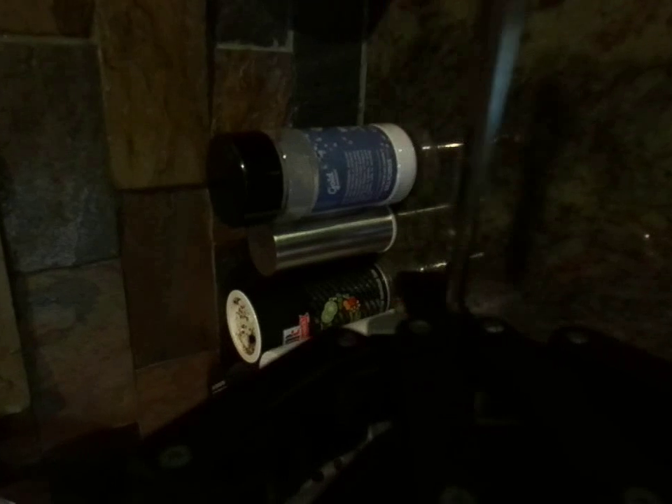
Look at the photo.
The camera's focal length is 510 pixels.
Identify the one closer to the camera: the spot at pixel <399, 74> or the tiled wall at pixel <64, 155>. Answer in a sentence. Of the tiled wall at pixel <64, 155> and the spot at pixel <399, 74>, the one nearer the lens is the tiled wall at pixel <64, 155>.
